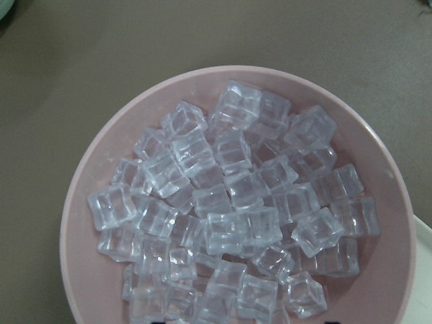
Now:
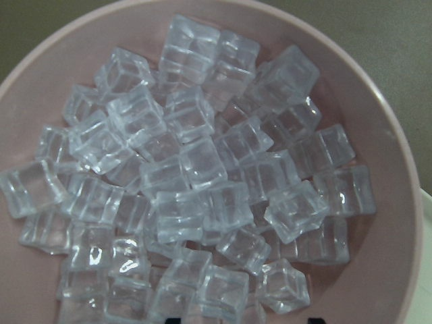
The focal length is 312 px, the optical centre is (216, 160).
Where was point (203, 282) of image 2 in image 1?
[241, 288]
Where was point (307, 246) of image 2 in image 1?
[325, 260]
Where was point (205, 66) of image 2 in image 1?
[248, 117]
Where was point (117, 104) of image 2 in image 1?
[177, 143]
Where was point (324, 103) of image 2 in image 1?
[339, 148]
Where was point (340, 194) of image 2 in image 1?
[353, 219]
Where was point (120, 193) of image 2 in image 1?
[175, 213]
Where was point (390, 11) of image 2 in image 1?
[390, 70]
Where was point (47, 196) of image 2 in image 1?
[123, 213]
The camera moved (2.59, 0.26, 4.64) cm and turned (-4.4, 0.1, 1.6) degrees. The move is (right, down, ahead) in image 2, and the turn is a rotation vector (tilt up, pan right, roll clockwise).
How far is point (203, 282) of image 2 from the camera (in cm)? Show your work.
Match in image 1: (241, 288)
Lens distortion: small
With the camera's turn undone = (241, 288) rotated by (4.4, -0.1, -1.6) degrees = (243, 260)
Shift in x = 243 - 203 = 40 px
Pixels from centre = 243 - 216 = 27 px
Depth = (focal length × move right - pixels from centre × move ahead) / shift = (312 × 2.59 - 27 × 4.64) / 40 = (808.08 - 125.28) / 40 = 682.8 / 40 = 17.1 cm
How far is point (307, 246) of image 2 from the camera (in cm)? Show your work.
Match in image 1: (325, 260)
Lens distortion: small
With the camera's turn undone = (325, 260) rotated by (4.4, -0.1, -1.6) degrees = (324, 231)
Shift in x = 324 - 307 = 17 px
Pixels from centre = 324 - 216 = 108 px
Depth = (focal length × move right - pixels from centre × move ahead) / shift = (312 × 2.59 - 108 × 4.64) / 17 = (808.08 - 501.12) / 17 = 306.96 / 17 = 18.1 cm
